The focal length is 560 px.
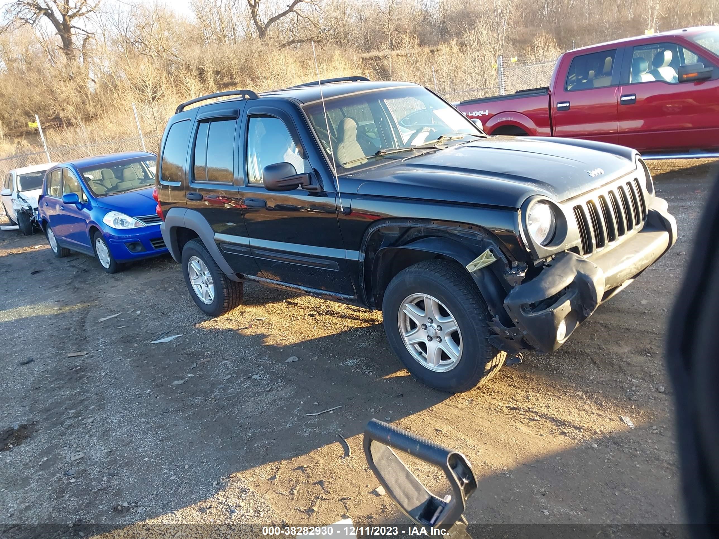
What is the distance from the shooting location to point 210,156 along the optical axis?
5367 mm

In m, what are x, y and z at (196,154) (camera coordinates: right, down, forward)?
(-1.61, -1.14, 5.57)

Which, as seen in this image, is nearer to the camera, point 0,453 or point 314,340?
point 0,453

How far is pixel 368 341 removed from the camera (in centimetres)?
486

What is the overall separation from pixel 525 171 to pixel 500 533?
7.01ft

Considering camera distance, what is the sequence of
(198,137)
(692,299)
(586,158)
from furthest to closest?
(198,137) → (586,158) → (692,299)

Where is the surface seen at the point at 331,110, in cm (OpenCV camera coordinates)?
(-23, -129, 457)

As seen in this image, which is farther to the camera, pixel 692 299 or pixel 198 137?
pixel 198 137

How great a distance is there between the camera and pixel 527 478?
292 cm

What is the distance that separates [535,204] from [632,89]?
6094mm

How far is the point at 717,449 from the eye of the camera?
3.55 ft

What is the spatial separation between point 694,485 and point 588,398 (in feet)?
8.24

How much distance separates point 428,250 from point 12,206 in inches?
544

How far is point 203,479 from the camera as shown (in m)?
3.33

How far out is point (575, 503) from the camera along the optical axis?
8.76 feet

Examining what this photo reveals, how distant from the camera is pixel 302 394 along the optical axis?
163 inches

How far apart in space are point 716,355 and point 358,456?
8.31ft

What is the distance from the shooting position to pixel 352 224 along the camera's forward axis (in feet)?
13.3

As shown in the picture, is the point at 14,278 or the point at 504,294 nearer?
the point at 504,294

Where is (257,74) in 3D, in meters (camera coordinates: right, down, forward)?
(-4.83, -9.21, 26.62)

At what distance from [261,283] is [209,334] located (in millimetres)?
854

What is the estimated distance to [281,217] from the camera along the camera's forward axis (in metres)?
4.64

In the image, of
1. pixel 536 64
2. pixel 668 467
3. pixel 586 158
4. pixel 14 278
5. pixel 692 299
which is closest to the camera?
pixel 692 299
